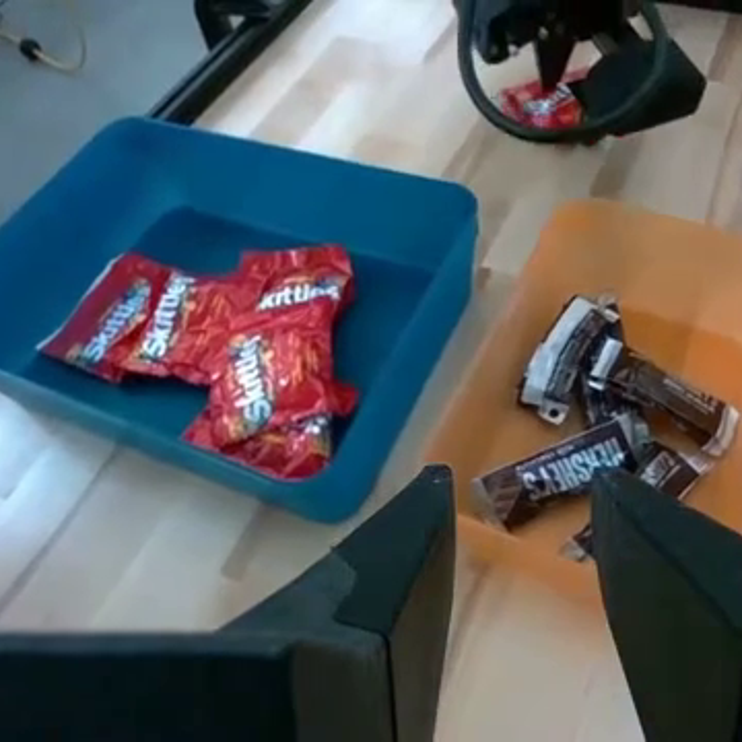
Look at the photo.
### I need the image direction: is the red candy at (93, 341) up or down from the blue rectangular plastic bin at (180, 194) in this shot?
down

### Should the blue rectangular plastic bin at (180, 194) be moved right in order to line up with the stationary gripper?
yes

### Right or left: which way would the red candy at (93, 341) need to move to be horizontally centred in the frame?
right

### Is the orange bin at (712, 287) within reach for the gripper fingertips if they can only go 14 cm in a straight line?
no

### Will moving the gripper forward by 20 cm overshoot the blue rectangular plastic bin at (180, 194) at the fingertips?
no

